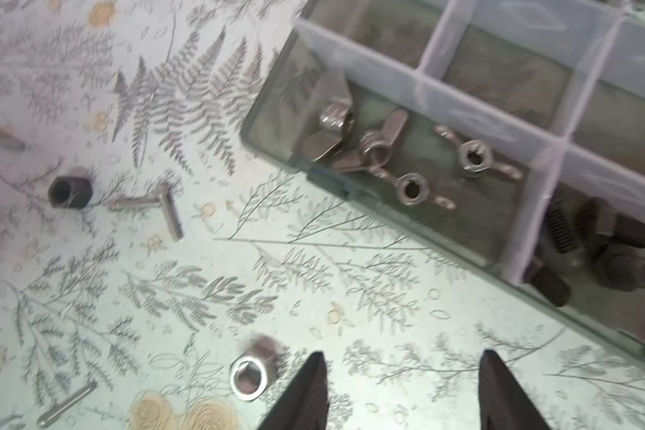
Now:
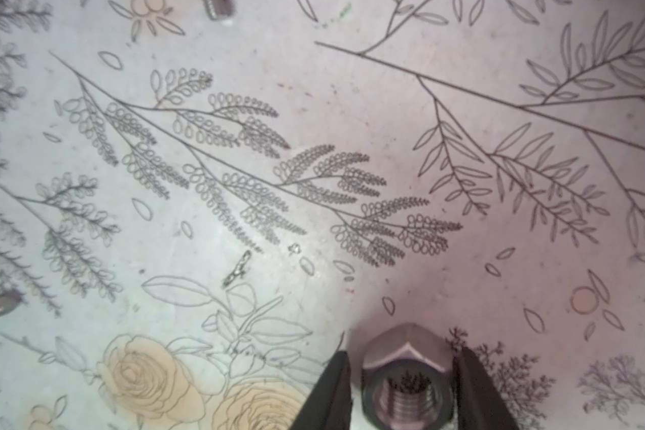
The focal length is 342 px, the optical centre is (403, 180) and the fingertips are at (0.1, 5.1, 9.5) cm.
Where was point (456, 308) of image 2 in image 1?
[281, 335]
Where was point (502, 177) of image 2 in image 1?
[288, 271]
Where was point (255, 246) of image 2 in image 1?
[196, 329]
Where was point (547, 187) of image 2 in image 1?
[306, 270]
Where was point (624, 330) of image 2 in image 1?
[354, 326]
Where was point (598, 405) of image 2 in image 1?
[354, 369]
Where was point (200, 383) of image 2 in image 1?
[174, 410]
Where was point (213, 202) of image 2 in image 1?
[178, 313]
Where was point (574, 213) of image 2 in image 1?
[319, 278]
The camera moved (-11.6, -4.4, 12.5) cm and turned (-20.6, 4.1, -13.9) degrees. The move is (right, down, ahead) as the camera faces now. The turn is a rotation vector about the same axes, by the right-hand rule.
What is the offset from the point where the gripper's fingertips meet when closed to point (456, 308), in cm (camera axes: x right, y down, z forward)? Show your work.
Same point in image 1: (281, 335)
Lens distortion: small
Without the rotation = (281, 335) rotated by (20.6, -4.1, 13.9) degrees = (245, 172)
Shift in x = 245 - 456 = -211 px
Pixels from centre = 245 - 403 = -158 px
Depth = (focal length * move right - pixels from centre * move ahead) / shift = (342 * (-11.6) - (-158) * 12.5) / (-211) = (-3967.2 - (-1975)) / (-211) = -1992.2 / (-211) = 9.4 cm
Right of the camera ~ 1.5 cm
Down from the camera ~ 3.3 cm
From the fingertips = (right, down, depth) - fingertips = (1.5, 3.3, 9.4) - (0.1, 5.1, 9.5) = (1.4, -1.8, -0.1) cm
Between the fingers? maybe
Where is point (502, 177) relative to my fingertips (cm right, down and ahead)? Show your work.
Same point in image 1: (288, 271)
Lens distortion: small
Without the rotation = (288, 271) rotated by (20.6, -4.1, 13.9) degrees = (258, 114)
Shift in x = 258 - 502 = -244 px
Pixels from centre = 258 - 403 = -145 px
Depth = (focal length * move right - pixels from centre * move ahead) / shift = (342 * (-11.6) - (-145) * 12.5) / (-244) = (-3967.2 - (-1812.5)) / (-244) = -2154.7 / (-244) = 8.8 cm
Right of the camera = (x - centre x) * depth / focal length = (502 - 403) * 8.8 / 342 = 2.5 cm
Down from the camera = (y - centre y) * depth / focal length = (177 - 180) * 8.8 / 342 = -0.1 cm
From the fingertips = (right, down, depth) - fingertips = (2.5, -0.1, 8.8) - (0.1, 5.1, 9.5) = (2.4, -5.2, -0.7) cm
Between the fingers? no
